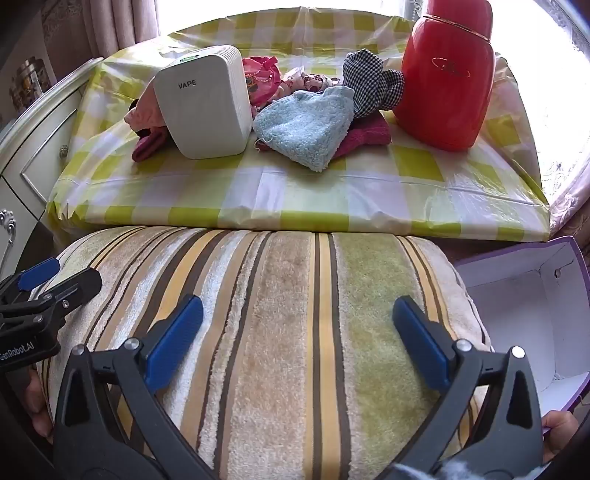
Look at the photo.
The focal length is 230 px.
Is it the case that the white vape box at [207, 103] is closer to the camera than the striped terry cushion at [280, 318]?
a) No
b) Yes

a

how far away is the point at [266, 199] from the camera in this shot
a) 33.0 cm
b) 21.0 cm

b

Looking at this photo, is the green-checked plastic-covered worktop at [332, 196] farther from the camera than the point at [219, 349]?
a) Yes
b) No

a

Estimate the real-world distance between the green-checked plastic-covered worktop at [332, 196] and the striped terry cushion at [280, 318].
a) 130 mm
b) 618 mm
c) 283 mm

a

